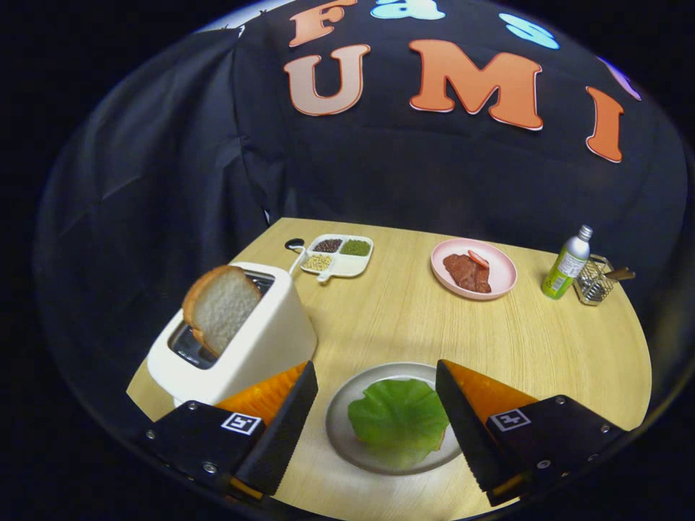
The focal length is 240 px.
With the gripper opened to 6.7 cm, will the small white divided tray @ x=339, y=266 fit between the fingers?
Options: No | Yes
No
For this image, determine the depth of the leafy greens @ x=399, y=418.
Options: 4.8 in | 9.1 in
9.1 in
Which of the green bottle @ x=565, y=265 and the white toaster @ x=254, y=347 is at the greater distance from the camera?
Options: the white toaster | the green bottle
the green bottle
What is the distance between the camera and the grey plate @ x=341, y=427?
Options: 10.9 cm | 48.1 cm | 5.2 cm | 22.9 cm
22.9 cm
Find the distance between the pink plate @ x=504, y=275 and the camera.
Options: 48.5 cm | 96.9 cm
48.5 cm
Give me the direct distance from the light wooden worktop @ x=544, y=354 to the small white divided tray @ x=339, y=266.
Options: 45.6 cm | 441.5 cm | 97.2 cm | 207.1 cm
45.6 cm
